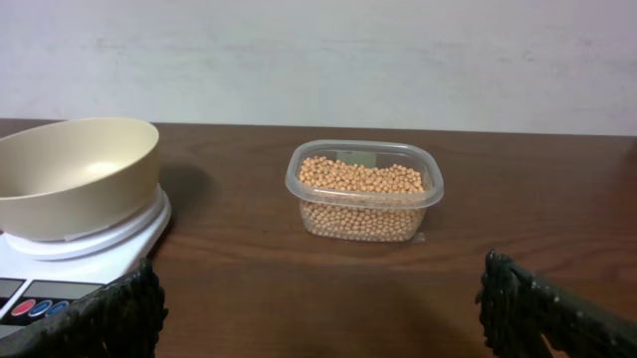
Input: If this photo were mirrored left to right, would the bowl near (81, 164) end up on the right half?
Output: yes
Input: Does the right side of the frame lie nearer to the bowl near (81, 164) than the left side does?
Output: no
